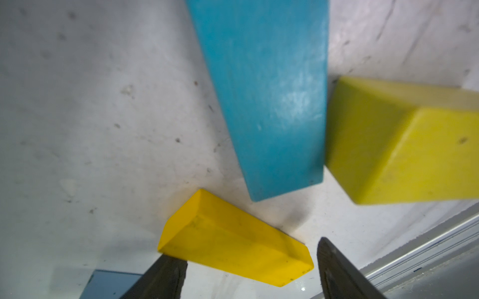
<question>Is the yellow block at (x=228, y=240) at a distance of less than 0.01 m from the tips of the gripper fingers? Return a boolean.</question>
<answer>False</answer>
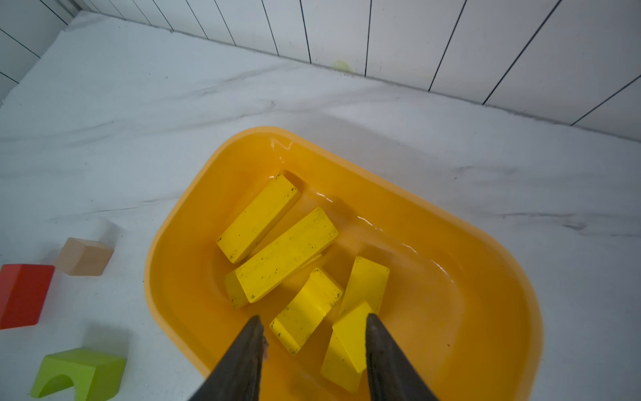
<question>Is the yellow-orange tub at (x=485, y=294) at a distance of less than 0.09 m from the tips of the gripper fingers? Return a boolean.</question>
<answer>False</answer>
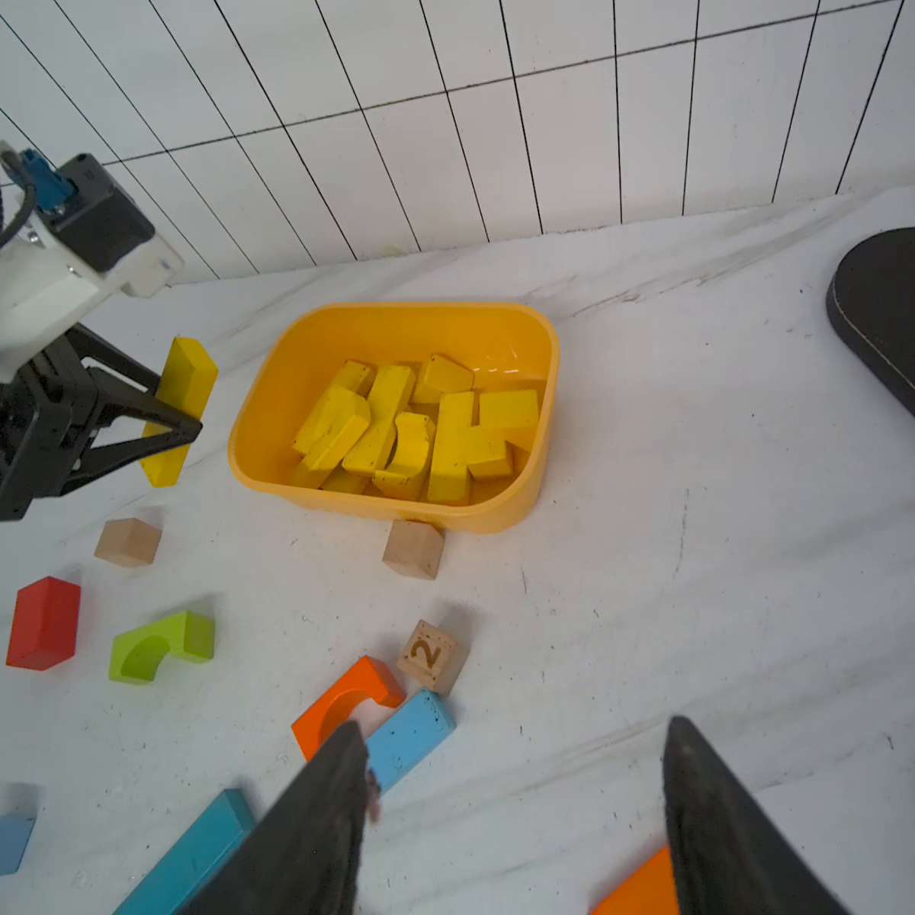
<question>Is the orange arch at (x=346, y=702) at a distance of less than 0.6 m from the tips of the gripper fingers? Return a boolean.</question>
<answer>True</answer>
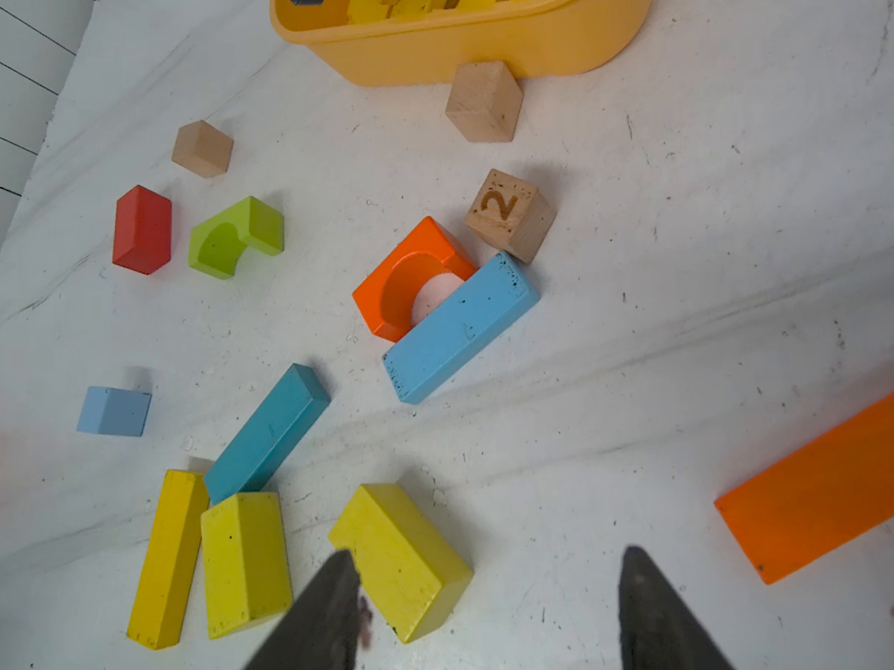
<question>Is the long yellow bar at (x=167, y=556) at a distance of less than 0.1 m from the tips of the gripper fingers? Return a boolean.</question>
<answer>False</answer>
